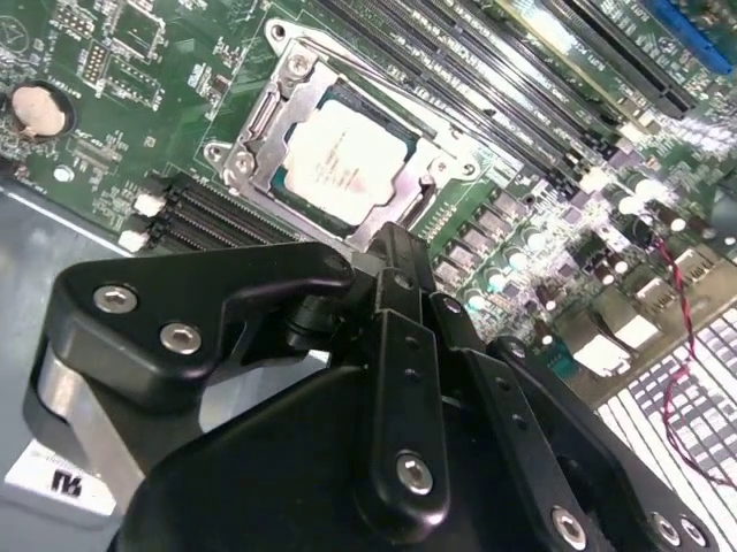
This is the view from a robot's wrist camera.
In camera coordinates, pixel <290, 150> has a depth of 19 cm.
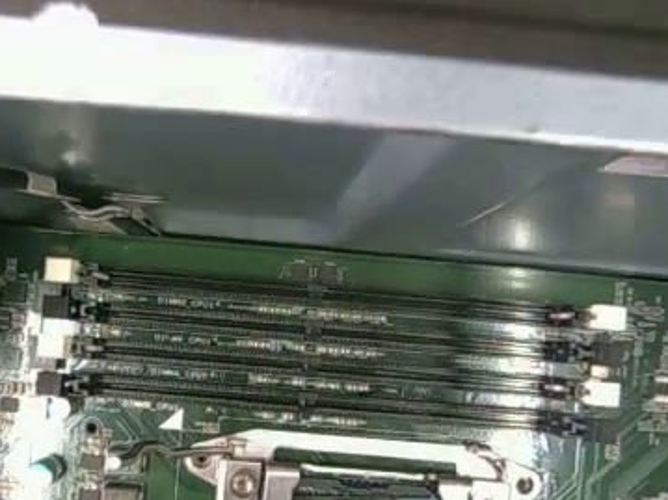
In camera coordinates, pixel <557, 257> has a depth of 21 cm.
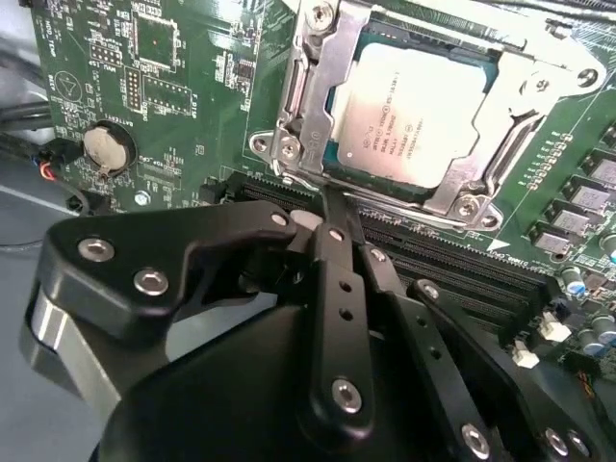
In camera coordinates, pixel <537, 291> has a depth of 16 cm.
